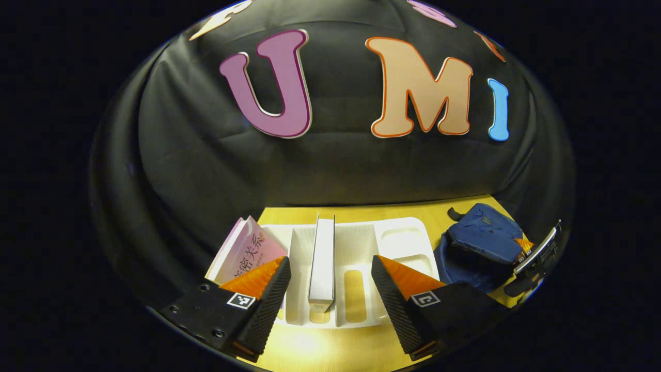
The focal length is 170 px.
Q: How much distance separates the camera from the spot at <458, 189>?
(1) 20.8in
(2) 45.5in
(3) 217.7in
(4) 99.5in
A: 1
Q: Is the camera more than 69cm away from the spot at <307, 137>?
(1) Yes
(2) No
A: 2
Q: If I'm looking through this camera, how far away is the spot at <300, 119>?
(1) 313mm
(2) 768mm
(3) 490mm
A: 1
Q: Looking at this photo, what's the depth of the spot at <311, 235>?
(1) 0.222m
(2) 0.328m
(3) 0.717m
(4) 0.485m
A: 2
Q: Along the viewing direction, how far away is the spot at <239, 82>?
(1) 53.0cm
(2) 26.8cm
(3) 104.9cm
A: 2
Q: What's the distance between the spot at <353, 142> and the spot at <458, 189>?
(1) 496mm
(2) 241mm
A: 1
